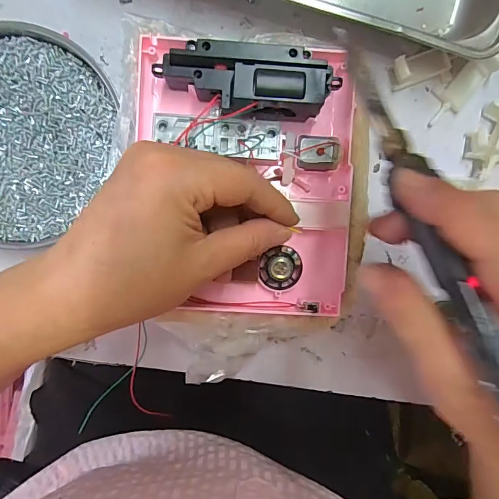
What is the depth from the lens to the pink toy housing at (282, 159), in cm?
23.5
